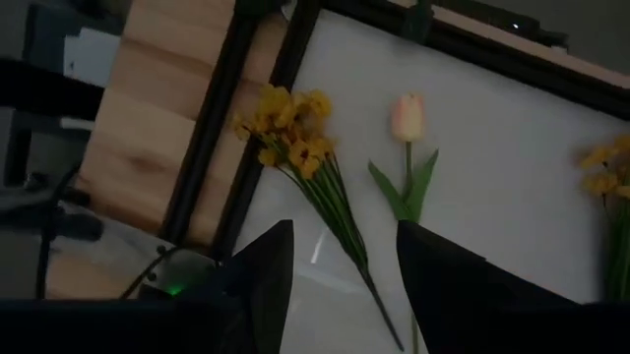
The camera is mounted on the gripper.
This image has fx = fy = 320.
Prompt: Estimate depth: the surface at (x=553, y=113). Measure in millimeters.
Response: approx. 331 mm

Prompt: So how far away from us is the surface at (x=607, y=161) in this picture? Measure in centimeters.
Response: approx. 32.9 cm

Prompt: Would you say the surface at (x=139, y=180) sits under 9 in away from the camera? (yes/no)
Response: no

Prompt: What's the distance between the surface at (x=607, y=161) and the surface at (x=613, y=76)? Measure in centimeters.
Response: approx. 8.7 cm

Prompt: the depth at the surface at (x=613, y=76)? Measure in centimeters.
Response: approx. 32.0 cm

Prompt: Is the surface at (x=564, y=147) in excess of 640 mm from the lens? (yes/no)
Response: no

